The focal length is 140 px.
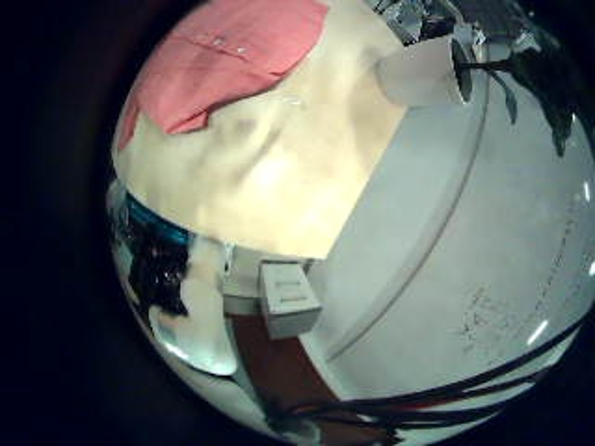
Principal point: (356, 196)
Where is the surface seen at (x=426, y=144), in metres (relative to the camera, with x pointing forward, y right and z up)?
(0.794, 0.442, 0.332)

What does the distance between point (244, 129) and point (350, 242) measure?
2.997ft

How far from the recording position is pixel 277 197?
28.9 centimetres

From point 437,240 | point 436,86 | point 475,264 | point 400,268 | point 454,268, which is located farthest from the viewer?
point 400,268

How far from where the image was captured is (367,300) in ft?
2.447

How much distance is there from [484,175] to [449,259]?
1.467ft

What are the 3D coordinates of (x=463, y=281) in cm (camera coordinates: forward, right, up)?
(46.5, 48.3, -38.5)

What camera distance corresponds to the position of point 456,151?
2.161 feet

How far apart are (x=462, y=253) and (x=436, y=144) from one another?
62.9cm

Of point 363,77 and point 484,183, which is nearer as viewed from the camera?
point 363,77

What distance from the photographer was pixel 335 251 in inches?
40.95

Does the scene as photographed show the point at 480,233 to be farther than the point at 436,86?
Yes

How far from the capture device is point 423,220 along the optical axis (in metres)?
0.694

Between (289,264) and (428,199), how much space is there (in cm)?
123.5

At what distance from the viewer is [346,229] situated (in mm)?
1033

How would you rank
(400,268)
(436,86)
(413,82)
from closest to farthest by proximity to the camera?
(436,86) → (413,82) → (400,268)

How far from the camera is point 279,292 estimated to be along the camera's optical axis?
0.814 meters

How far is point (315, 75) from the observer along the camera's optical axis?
0.233m

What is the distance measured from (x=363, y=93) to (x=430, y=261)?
2.433 ft

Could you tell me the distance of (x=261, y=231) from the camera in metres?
0.288

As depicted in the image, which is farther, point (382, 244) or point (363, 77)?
point (382, 244)

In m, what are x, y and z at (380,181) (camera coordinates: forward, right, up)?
(0.958, 0.162, 0.106)

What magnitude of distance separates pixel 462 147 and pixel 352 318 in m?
1.277
